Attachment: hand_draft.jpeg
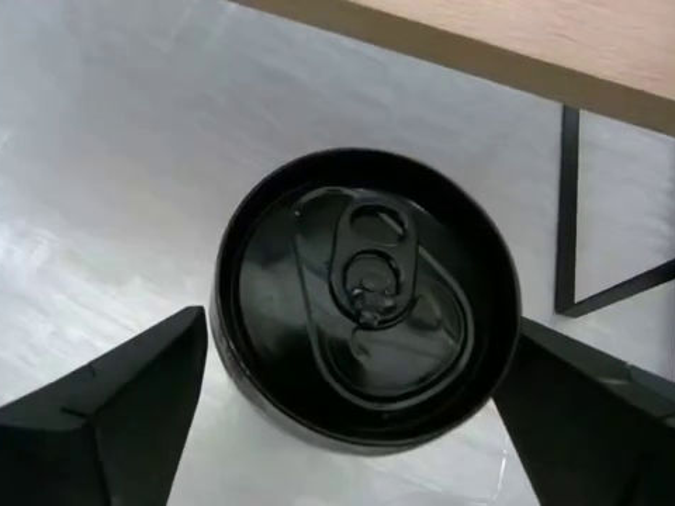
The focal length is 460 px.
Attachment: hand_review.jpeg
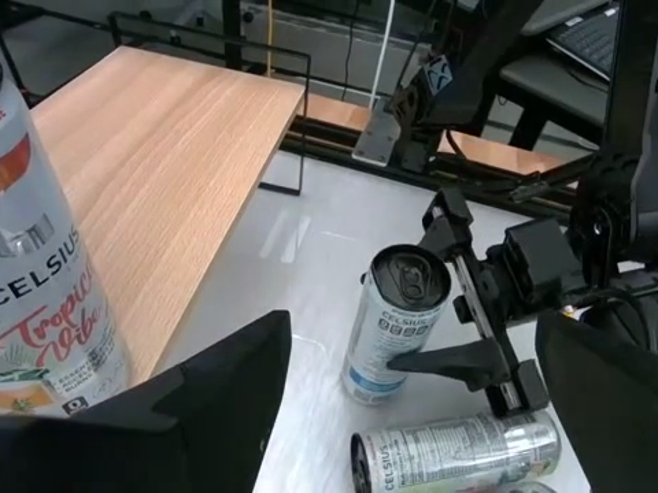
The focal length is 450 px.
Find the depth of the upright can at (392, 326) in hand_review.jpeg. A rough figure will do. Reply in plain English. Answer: The camera is 0.29 meters from the upright can at (392, 326) in hand_review.jpeg.
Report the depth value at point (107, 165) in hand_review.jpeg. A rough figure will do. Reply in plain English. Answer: Somewhere near 0.34 meters.
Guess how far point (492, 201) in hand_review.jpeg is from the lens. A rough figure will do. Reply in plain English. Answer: Point (492, 201) in hand_review.jpeg sits about 0.59 meters away.
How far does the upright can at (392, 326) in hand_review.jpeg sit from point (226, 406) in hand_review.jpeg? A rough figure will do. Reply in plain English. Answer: Somewhere around 0.23 meters.
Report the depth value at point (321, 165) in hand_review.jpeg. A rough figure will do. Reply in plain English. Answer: About 0.62 meters from the camera.
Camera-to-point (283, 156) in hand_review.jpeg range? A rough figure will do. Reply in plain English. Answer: Somewhere near 0.62 meters.
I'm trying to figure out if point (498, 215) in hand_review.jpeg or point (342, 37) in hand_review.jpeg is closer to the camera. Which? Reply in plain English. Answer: Going with point (498, 215) in hand_review.jpeg.
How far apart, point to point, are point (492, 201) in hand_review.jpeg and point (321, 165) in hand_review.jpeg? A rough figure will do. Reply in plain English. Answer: approx 0.24 meters
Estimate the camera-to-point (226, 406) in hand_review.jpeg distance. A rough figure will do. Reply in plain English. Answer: I'd say 0.07 meters.
